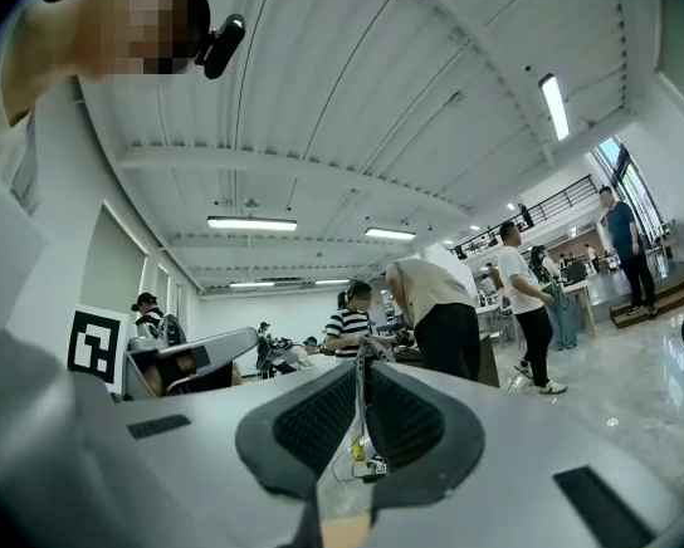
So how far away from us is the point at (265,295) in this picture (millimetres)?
4967
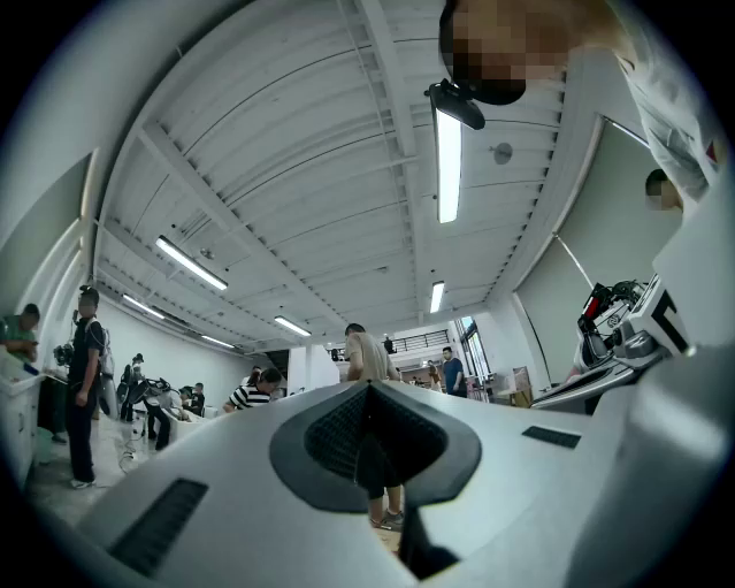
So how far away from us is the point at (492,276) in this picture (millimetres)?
3315
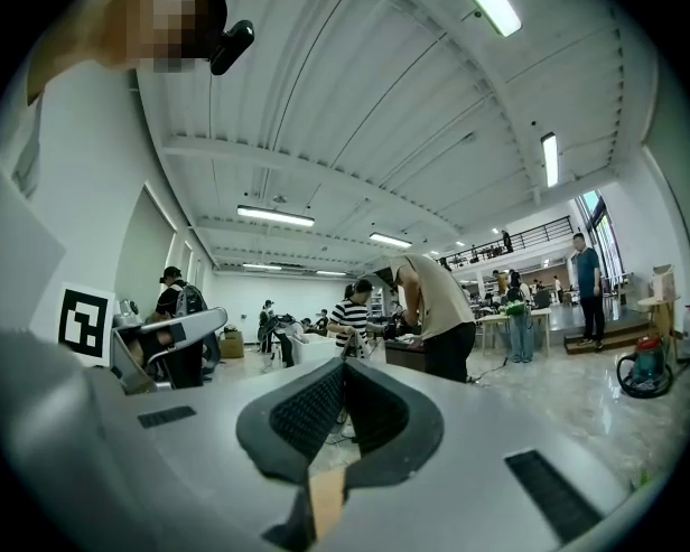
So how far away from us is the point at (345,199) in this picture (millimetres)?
2653
